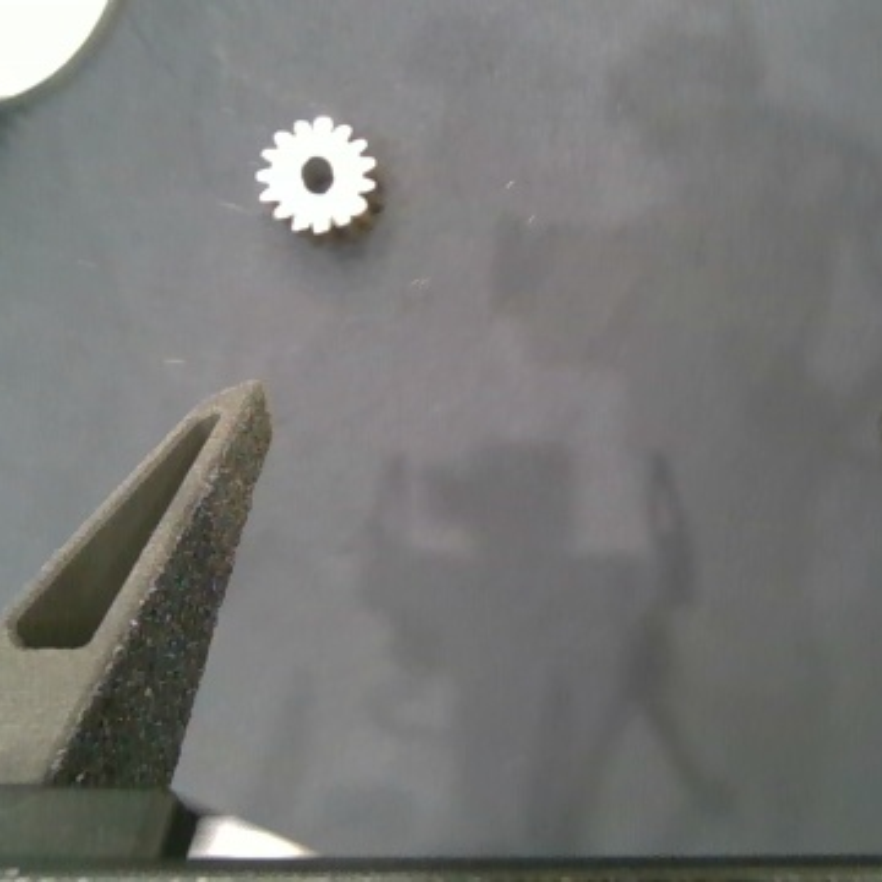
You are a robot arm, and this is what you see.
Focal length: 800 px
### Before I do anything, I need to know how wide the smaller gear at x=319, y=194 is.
4.2 centimetres

